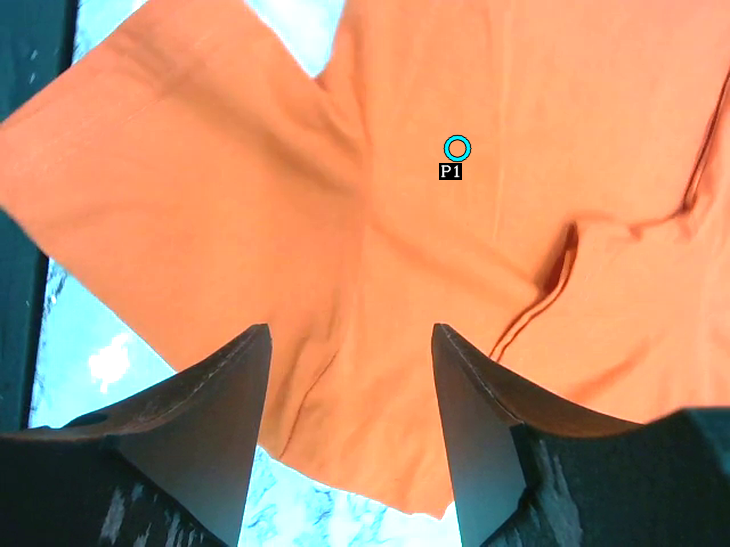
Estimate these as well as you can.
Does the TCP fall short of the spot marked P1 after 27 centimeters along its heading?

no

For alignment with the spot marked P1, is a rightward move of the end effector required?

yes

